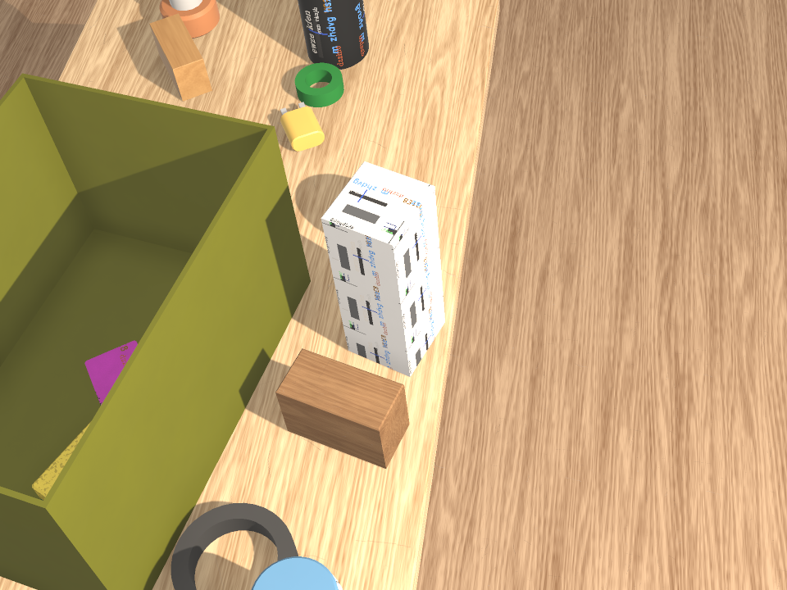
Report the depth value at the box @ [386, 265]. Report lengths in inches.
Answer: 35.7 in
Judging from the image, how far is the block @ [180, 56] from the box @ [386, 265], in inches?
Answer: 19.9 in
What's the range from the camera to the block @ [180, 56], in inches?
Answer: 50.0 in
